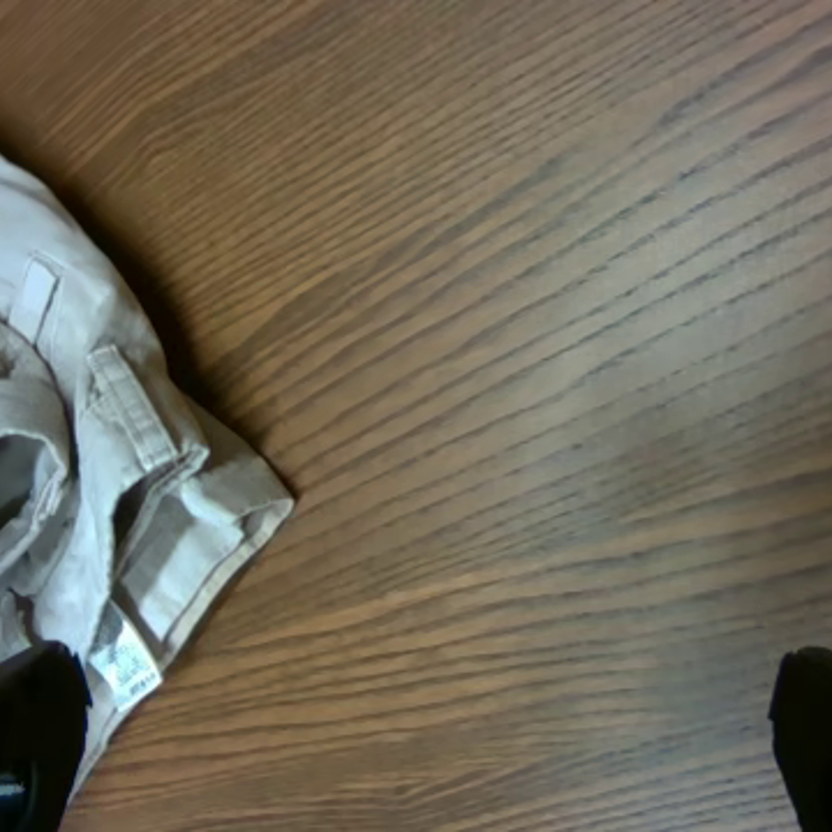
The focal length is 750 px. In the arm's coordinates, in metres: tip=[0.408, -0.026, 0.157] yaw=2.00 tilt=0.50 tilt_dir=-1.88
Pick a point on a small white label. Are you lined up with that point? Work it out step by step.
Small white label: pixel (119, 657)
Where the gripper would land: (617, 472)
Offset right in the image ≈ -0.188 m
Offset up in the image ≈ -0.084 m
Image right, in the arm's axes = (cos(yaw), sin(yaw)) = (cos(2.00), sin(2.00)) = (-0.416, 0.909)
Image up, in the arm's axes = (-sin(yaw), cos(yaw)) = (-0.909, -0.416)
Move = offset right × image right + offset up × image up = -0.188 × (-0.416, 0.909) + (-0.084) × (-0.909, -0.416) = (0.155, -0.136) m
Target = tip + move = (0.408, -0.026) + (0.155, -0.136) = (0.563, -0.162) m
Distance to move = √(0.155² + (-0.136)²) = 0.206 m
Lined up (within 0.02 m)? 0.206 ≥ 0.02, so no
